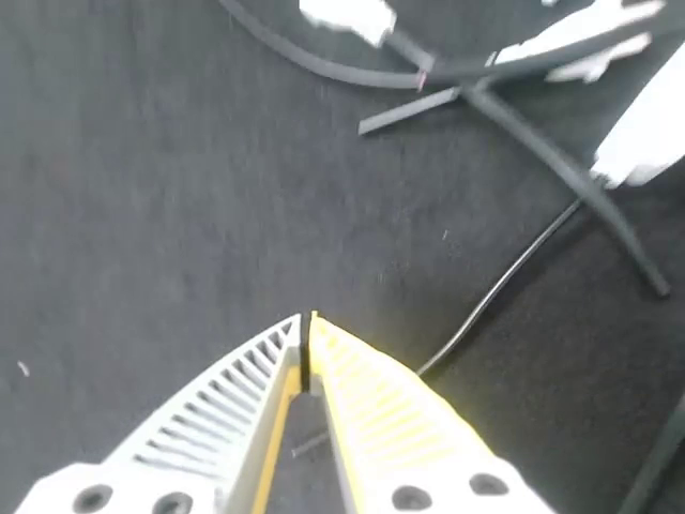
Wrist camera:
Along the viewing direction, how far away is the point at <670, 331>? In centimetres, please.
14.9cm
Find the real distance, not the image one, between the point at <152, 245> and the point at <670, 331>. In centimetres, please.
18.2cm
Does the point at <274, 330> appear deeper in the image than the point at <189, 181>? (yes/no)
no
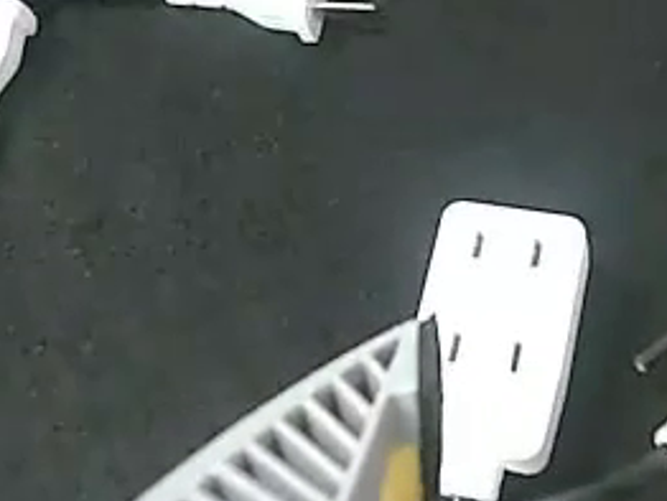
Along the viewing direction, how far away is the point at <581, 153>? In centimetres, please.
25.5cm
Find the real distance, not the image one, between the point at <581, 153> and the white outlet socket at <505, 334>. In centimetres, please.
5.5cm
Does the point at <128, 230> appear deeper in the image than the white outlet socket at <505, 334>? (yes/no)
yes
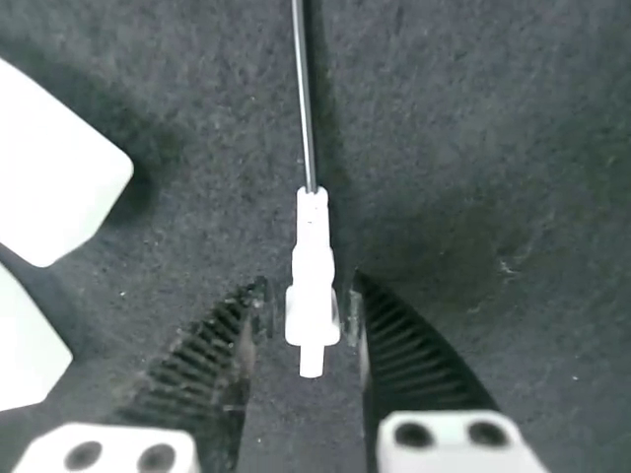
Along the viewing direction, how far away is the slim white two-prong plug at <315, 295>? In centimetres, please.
11.8cm
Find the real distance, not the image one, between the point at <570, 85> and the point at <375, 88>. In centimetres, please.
4.5cm
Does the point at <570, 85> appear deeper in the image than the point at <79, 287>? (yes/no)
no
